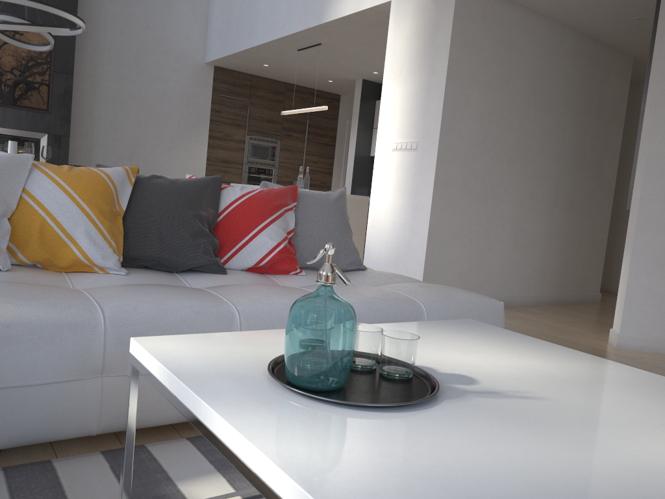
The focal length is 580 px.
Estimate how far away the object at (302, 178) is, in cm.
647.0
